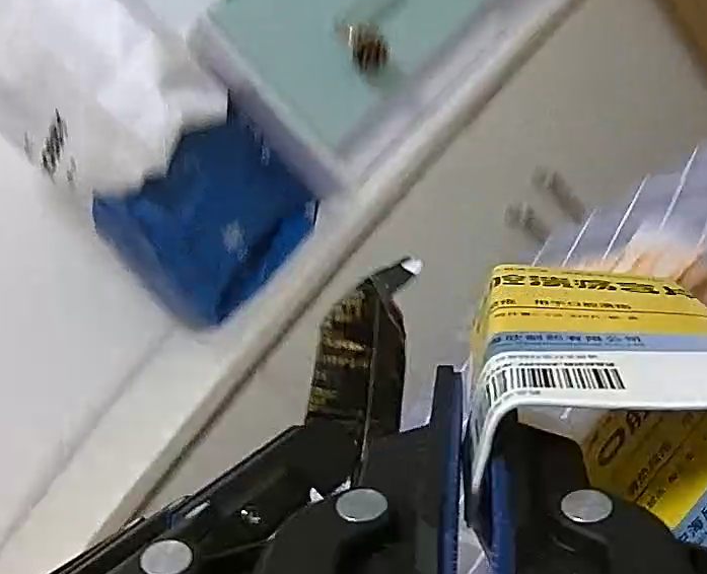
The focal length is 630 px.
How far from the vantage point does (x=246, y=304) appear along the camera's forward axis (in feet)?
2.48

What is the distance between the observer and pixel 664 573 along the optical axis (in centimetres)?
6.2

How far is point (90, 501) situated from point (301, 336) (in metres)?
0.32

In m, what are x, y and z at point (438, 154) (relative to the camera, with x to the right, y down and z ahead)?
(0.098, -0.155, 0.716)

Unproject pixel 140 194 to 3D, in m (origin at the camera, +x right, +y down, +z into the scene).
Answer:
(-0.262, -0.106, 0.724)

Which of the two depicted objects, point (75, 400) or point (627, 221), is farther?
point (75, 400)

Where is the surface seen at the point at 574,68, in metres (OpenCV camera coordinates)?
(0.312, -0.315, 0.819)

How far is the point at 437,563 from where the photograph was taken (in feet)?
0.25

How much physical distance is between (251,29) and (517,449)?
2.408 feet

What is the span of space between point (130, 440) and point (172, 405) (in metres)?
0.10

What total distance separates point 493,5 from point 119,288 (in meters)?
0.77

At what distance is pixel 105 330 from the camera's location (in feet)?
3.28

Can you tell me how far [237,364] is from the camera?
610 mm

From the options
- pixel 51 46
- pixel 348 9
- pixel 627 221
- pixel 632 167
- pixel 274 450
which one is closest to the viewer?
pixel 274 450

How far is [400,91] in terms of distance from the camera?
81.3cm

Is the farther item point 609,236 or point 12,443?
point 12,443

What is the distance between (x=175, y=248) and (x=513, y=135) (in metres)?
0.45

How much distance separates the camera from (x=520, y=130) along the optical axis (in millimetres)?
770

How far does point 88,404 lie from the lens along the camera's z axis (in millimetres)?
986

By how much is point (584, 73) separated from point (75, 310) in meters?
0.89

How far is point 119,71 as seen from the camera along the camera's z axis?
2.274 feet

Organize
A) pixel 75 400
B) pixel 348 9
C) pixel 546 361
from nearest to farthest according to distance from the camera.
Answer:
pixel 546 361 < pixel 348 9 < pixel 75 400

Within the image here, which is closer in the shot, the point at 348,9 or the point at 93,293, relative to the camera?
the point at 348,9
